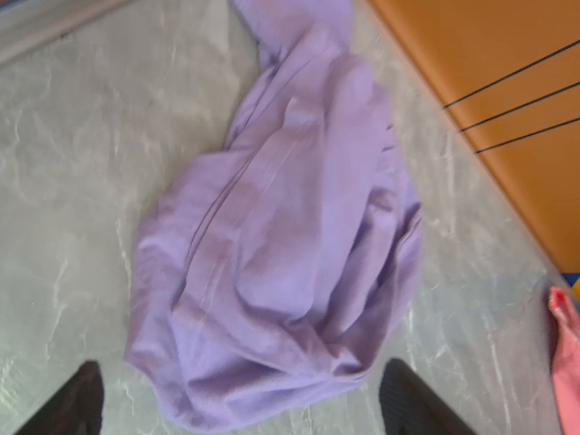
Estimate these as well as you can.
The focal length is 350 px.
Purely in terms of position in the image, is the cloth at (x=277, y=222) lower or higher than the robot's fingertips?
higher
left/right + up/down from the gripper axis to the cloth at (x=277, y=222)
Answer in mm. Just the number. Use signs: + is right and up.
(24, -49)
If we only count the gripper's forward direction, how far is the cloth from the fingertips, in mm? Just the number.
152
